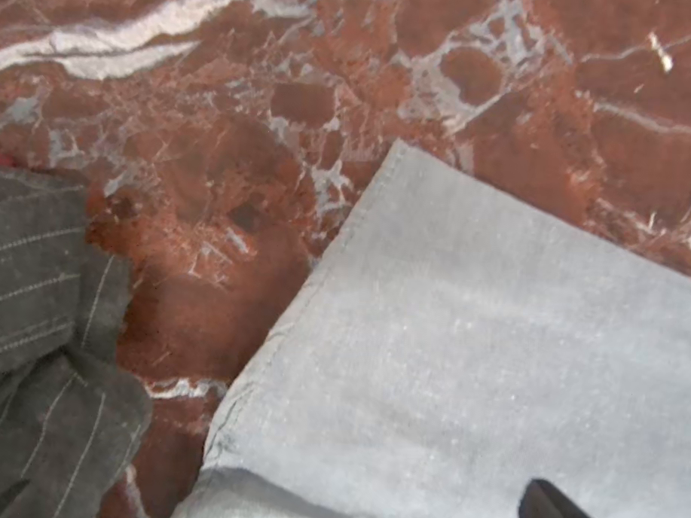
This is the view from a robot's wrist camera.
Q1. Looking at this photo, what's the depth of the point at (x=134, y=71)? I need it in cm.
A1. about 15.6 cm

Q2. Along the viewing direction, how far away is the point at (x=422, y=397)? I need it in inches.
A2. about 6.4 in

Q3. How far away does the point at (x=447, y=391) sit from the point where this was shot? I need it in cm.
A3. about 16.5 cm

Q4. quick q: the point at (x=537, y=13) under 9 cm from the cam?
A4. no

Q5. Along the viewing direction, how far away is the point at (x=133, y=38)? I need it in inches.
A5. about 6.1 in

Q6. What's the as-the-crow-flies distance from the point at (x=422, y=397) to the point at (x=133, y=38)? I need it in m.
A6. about 0.142 m

